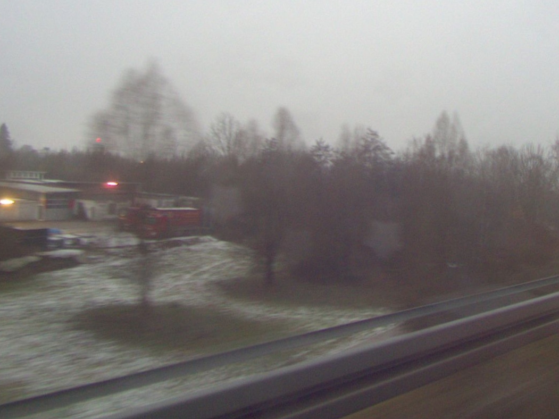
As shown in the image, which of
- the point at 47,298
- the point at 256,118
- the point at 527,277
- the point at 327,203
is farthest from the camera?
the point at 327,203

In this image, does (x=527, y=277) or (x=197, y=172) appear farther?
(x=197, y=172)

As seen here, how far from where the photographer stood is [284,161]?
47934mm

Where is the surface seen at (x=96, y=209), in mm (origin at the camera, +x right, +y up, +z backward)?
(-12196, 12, -36501)

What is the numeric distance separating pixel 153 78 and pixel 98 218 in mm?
9376

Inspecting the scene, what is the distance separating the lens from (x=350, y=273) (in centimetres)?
5003

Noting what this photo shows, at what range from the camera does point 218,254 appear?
6335cm

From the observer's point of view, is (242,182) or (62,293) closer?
(62,293)

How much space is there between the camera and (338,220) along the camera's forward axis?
50394 millimetres

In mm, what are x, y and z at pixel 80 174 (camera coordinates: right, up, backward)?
(-12109, 2061, -33178)

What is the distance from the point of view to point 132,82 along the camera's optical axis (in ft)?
112

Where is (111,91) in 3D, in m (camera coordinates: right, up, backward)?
(-10.30, 7.03, -33.10)

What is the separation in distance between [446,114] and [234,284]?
80.7ft

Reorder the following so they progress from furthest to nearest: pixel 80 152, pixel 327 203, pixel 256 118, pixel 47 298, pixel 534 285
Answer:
pixel 327 203 → pixel 256 118 → pixel 47 298 → pixel 80 152 → pixel 534 285

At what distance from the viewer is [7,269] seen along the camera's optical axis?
44.2 meters

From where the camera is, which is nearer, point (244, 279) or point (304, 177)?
point (304, 177)

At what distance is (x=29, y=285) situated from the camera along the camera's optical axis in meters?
42.4

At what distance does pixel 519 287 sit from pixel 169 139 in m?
25.5

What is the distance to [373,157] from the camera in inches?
2034

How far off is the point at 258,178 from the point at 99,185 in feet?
61.7

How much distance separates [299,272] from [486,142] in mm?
24433

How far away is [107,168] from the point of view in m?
32.4

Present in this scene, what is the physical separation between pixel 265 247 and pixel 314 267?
7.85 meters
